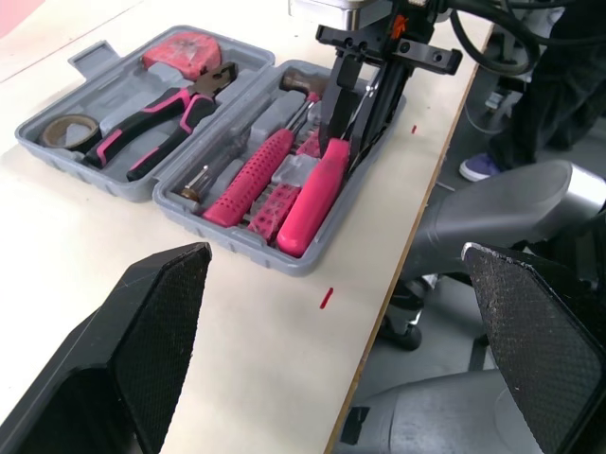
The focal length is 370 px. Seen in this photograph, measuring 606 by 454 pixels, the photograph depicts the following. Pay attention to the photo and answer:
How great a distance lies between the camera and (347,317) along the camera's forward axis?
8.38 inches

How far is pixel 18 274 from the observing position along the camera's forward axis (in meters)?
0.214

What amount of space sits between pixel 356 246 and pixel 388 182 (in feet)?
0.217

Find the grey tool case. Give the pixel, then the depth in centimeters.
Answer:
[227,242], 22.4 centimeters

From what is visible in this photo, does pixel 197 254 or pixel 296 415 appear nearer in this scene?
pixel 197 254

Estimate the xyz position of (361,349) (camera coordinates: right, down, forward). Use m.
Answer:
(0.032, 0.067, 0.203)

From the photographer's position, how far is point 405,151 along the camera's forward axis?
30.0cm

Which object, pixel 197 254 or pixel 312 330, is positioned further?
pixel 312 330

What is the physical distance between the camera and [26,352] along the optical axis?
19.1cm

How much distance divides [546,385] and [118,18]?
1.615 feet

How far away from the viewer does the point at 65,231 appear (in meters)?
0.231

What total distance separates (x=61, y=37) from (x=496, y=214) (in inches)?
19.31

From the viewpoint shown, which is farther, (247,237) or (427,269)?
(427,269)

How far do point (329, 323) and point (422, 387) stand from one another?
0.173 m

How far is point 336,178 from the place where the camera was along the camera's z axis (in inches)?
9.83

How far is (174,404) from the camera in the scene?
0.249 feet

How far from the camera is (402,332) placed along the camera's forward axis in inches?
32.03

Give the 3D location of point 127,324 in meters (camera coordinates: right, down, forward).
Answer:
(-0.029, 0.016, 0.061)
